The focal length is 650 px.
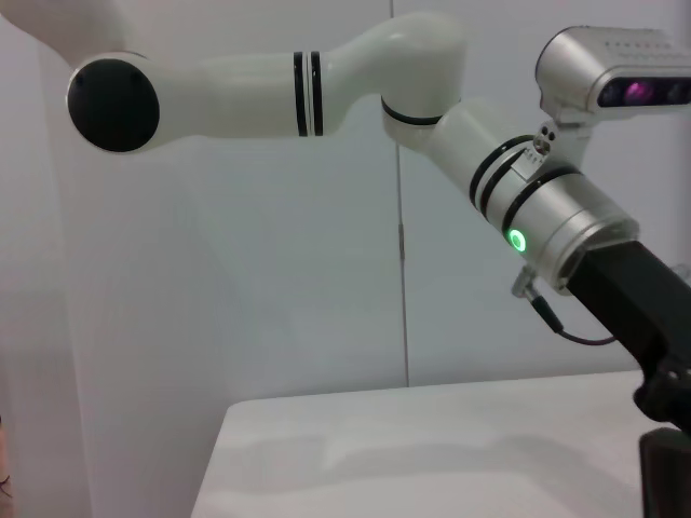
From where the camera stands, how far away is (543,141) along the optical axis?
1.452 feet

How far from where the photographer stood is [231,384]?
0.822 m

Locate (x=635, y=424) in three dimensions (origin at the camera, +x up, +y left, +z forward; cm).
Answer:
(-18.0, -31.0, 72.4)

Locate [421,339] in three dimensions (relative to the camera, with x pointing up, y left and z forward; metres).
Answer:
(-0.102, -0.089, 0.845)

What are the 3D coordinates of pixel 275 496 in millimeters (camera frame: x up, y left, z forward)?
(-214, 70, 596)

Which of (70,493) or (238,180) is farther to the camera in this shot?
(70,493)

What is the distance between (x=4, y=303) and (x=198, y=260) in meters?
0.894

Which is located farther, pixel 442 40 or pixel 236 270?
pixel 236 270

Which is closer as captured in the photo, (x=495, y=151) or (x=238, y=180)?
(x=495, y=151)

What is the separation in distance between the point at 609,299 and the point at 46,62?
637 mm

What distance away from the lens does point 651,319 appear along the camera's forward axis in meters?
0.383

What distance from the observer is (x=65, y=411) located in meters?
1.526

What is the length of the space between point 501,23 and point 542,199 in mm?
416

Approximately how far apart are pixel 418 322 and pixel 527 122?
0.926 ft

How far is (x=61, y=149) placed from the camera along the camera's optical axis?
748mm

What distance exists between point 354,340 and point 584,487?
33.0cm

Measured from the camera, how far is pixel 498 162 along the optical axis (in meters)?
0.459

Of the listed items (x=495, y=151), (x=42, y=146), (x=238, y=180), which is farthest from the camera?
(x=42, y=146)

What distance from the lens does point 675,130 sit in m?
0.834

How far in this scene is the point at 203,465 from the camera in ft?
2.738

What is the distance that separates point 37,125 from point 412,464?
1.137 meters

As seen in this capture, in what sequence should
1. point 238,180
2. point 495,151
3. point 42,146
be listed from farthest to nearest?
point 42,146 > point 238,180 > point 495,151

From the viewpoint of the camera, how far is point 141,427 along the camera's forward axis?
0.815m
